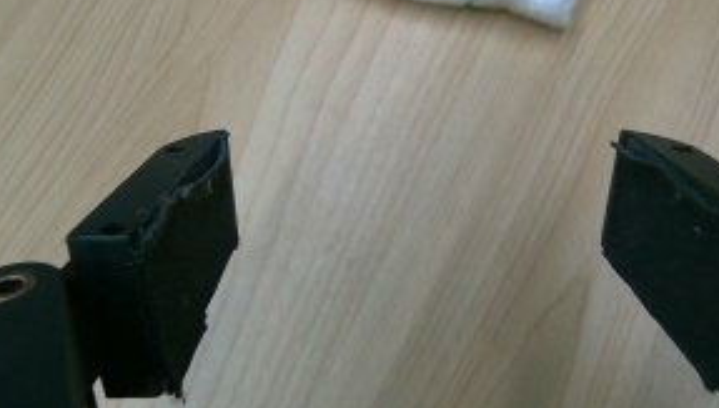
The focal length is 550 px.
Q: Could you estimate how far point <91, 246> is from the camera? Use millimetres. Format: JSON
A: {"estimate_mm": 68}
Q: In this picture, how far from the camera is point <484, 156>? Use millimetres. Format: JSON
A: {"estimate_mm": 152}
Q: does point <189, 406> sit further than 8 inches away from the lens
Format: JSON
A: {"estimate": false}
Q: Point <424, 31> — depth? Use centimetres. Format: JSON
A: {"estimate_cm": 17}
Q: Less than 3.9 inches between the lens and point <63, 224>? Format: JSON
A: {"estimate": false}
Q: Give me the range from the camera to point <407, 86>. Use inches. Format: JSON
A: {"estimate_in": 7}
